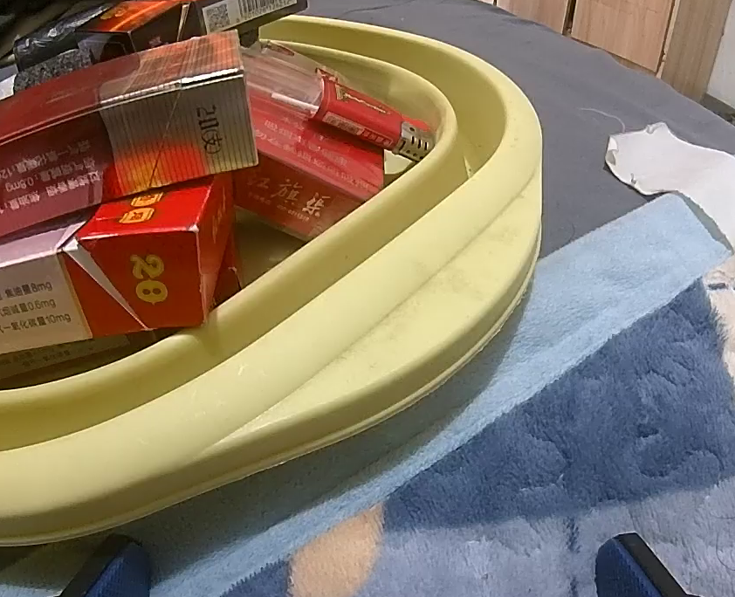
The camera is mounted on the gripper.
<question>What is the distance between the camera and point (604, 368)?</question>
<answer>13.1cm</answer>
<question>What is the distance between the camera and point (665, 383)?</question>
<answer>12.7cm</answer>
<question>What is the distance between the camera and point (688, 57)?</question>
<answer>144.1cm</answer>
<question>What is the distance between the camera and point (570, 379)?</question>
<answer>12.9cm</answer>
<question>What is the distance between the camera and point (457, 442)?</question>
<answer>11.8cm</answer>
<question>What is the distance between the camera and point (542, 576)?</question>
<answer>9.5cm</answer>
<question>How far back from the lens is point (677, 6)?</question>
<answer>128.1cm</answer>
